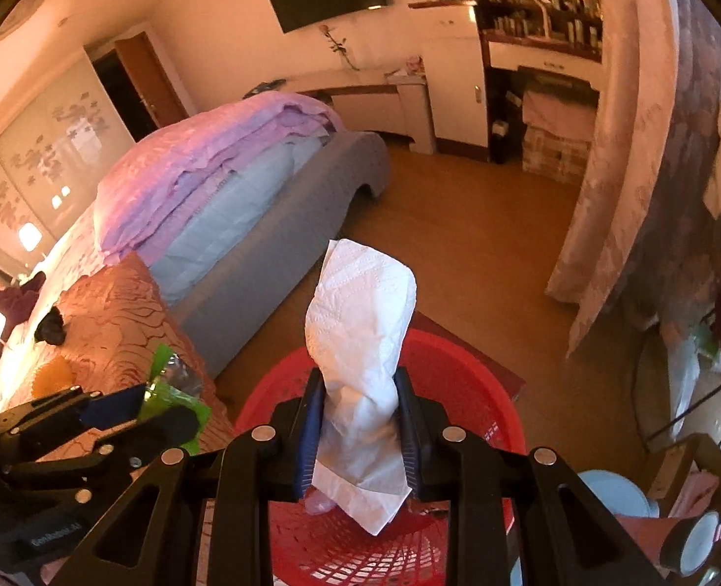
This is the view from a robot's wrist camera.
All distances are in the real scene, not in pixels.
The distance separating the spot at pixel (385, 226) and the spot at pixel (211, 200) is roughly six hundred thirty millimetres.
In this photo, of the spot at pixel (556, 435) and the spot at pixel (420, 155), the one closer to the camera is the spot at pixel (556, 435).
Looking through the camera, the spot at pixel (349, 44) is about one thousand four hundred thirty-six millimetres away.
